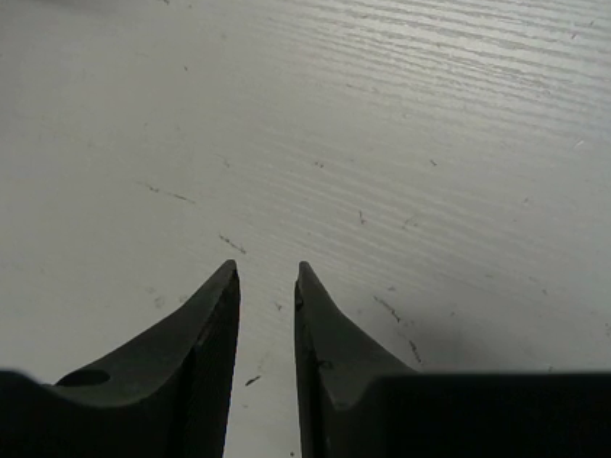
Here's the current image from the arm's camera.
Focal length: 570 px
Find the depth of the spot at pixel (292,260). 266 mm.
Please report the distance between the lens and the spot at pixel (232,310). 129 mm.
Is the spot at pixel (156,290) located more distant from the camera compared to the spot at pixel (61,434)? Yes.
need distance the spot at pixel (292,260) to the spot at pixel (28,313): 166 mm.
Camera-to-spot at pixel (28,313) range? 321 mm.
